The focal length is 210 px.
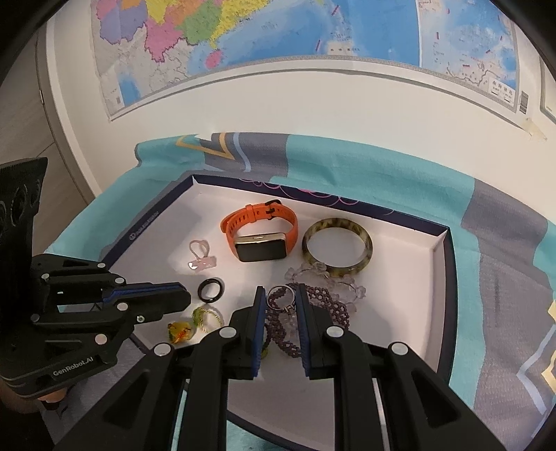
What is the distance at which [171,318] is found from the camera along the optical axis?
15.2 centimetres

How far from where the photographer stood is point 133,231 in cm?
19.6

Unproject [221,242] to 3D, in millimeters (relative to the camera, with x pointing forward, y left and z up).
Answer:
(203, 56, -2)

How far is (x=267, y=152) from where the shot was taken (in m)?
0.287

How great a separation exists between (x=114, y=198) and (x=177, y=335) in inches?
13.71

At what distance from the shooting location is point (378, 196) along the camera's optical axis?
24.6cm

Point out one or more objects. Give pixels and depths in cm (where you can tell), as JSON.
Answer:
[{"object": "orange watch", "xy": [259, 232]}, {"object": "tray", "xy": [440, 243], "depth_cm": 15.2}]

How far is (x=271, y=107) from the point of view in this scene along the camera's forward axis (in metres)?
0.256

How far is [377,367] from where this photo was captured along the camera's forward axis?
0.064 m

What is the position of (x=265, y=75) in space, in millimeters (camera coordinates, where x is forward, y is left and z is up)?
(221, 19, 220)

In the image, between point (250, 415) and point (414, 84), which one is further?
point (414, 84)

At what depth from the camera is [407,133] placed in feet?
0.644

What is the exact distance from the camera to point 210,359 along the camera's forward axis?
63mm

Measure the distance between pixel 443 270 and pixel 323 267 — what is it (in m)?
0.103

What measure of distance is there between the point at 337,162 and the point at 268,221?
12.0 centimetres

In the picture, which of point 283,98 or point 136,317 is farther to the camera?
point 283,98

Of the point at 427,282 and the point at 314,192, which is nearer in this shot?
the point at 427,282

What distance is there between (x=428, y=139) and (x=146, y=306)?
0.314m
